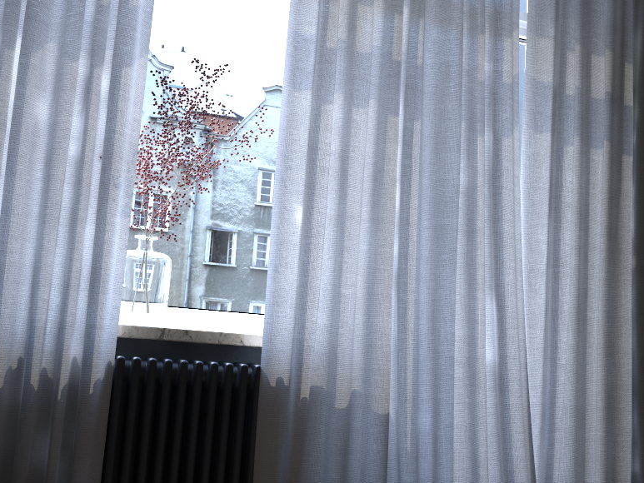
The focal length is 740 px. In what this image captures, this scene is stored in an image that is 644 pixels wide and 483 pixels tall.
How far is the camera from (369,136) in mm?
2441

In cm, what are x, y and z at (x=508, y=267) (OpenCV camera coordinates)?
(62, 9, 248)

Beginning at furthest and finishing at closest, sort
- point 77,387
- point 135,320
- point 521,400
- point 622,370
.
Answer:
1. point 622,370
2. point 521,400
3. point 135,320
4. point 77,387

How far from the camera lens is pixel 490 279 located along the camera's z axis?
98.6 inches

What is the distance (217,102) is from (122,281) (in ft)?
2.76

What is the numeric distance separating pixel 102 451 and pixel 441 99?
155 cm

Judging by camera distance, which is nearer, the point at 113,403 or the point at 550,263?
the point at 113,403

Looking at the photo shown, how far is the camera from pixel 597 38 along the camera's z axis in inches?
107

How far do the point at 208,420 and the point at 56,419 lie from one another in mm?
438

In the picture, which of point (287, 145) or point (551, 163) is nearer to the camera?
point (287, 145)

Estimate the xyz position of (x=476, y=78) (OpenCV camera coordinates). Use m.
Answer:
(0.52, -0.55, 2.52)

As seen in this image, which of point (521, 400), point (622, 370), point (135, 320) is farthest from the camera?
point (622, 370)

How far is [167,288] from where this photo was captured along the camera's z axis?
2.35 metres

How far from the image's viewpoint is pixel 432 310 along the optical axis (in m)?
2.42

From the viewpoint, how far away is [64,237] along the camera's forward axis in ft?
6.83

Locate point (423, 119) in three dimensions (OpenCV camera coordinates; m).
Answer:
(0.34, -0.41, 2.50)

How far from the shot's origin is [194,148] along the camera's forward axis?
2.64m

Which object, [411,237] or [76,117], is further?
[411,237]

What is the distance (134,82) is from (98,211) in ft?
1.34

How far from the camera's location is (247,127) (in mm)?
2710

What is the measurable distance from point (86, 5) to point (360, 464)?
5.31 ft

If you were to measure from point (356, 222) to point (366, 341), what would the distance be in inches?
14.9

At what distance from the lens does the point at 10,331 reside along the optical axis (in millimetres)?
1996
